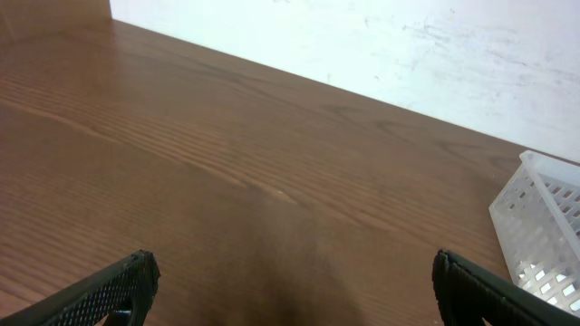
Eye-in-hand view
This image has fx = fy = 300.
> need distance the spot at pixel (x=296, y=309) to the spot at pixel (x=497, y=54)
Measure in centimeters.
~53.5 cm
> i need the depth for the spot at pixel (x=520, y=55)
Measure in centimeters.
~49.4 cm
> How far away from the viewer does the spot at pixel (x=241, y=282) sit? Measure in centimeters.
~24.9 cm
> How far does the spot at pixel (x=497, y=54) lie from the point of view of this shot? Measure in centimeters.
~50.2 cm
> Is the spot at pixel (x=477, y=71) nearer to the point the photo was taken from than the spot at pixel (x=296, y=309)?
no
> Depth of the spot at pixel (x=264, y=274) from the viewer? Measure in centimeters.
~25.8 cm
